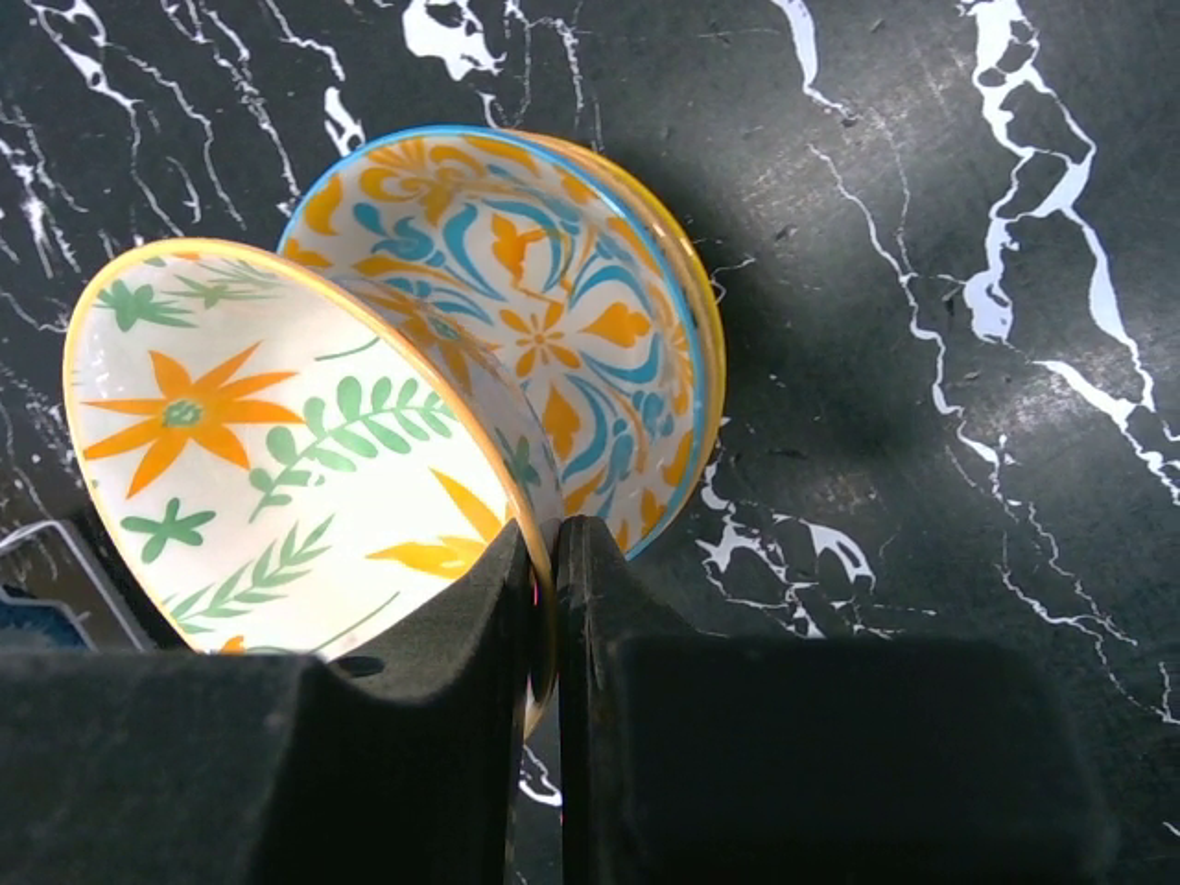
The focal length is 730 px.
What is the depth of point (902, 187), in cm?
20.5
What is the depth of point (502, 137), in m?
0.153
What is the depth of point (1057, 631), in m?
0.226
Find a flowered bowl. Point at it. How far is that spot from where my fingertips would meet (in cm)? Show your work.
Where the fingertips would meet: at (551, 531), depth ≈ 14.9 cm
Flowered bowl: at (469, 220), depth ≈ 20.2 cm
Forward = object depth - fingertip depth = 20.2 - 14.9 = 5.3 cm
Right of the fingertips ≈ -2.6 cm
Down from the fingertips ≈ -8.0 cm
Straight-line distance = √(forward² + right² + down²) = √(5.3² + (-2.6)² + (-8.0)²) = 9.9 cm
